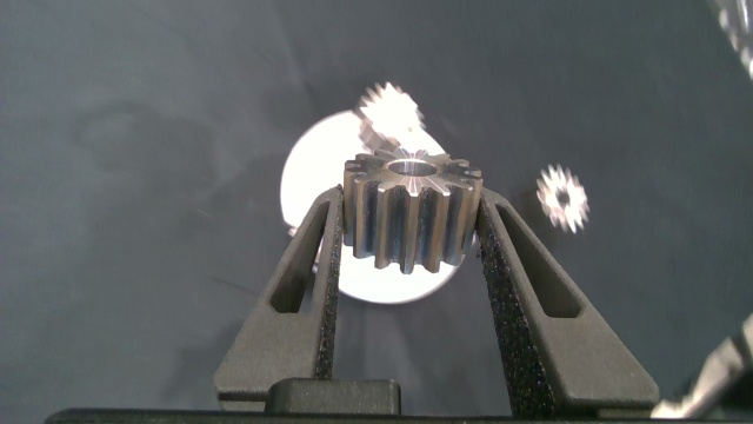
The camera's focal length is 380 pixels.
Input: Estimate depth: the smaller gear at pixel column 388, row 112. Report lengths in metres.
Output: Roughly 0.26 metres.
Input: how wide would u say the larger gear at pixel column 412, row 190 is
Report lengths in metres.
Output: Roughly 0.04 metres.
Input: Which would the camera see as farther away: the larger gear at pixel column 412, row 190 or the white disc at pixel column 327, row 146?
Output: The white disc.
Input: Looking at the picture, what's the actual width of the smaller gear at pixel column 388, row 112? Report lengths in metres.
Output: Roughly 0.05 metres.
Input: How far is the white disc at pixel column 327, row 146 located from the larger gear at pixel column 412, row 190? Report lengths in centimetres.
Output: Roughly 18 centimetres.
